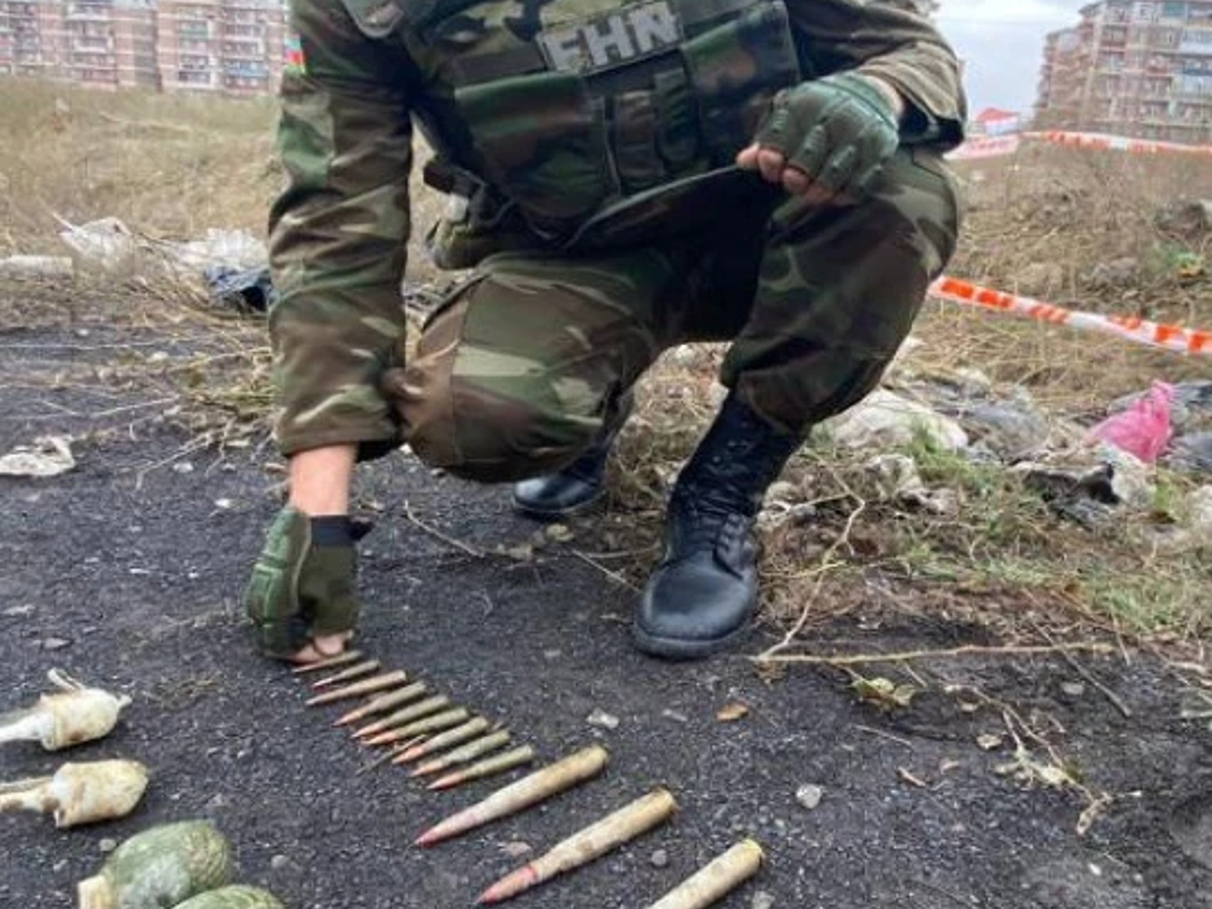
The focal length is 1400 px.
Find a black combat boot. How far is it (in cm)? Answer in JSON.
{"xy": [713, 538], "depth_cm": 135.0}
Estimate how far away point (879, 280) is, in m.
1.326
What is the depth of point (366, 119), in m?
1.309
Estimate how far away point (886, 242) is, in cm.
131.5
